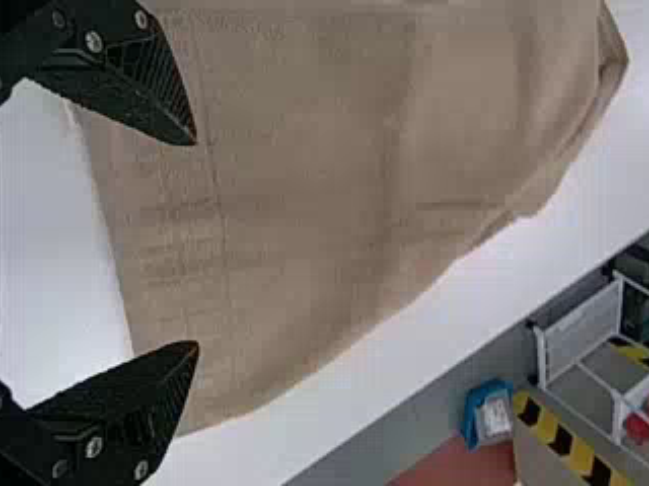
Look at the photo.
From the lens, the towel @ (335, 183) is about 35.0 cm away.
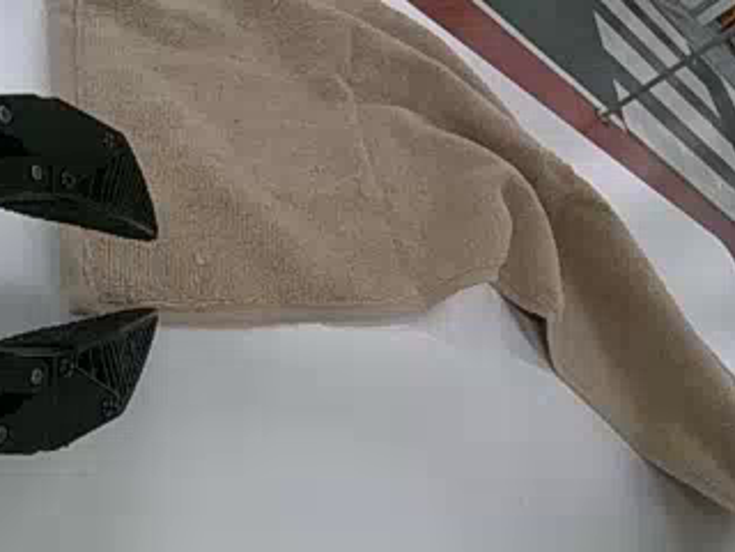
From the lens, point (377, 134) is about 34.6 cm away.
